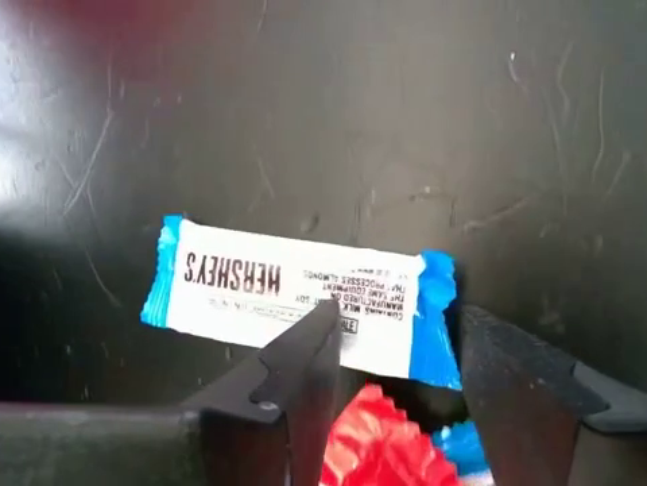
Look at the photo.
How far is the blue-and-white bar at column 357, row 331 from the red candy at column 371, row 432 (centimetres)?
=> The distance of the blue-and-white bar at column 357, row 331 from the red candy at column 371, row 432 is about 2.4 cm.
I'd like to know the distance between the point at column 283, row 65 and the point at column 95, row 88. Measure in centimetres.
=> Between the point at column 283, row 65 and the point at column 95, row 88, the distance is 7.2 cm.
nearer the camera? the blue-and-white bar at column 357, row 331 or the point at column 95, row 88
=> Between the blue-and-white bar at column 357, row 331 and the point at column 95, row 88, the one closer to the camera is the blue-and-white bar at column 357, row 331.
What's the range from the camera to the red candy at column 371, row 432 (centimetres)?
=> The camera is separated from the red candy at column 371, row 432 by 10.4 cm.
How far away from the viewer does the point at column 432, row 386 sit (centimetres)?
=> From the viewpoint of this photo, the point at column 432, row 386 is 10.6 cm away.
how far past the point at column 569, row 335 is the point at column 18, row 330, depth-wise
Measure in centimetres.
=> Taking the point at column 569, row 335 as the reference, the point at column 18, row 330 is farther away by 6.3 cm.
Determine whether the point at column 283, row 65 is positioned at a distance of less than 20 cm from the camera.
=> yep
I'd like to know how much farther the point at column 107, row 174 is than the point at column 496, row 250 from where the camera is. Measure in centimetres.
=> Subtracting the depth of the point at column 496, row 250 from that of the point at column 107, row 174 gives 4.5 cm.
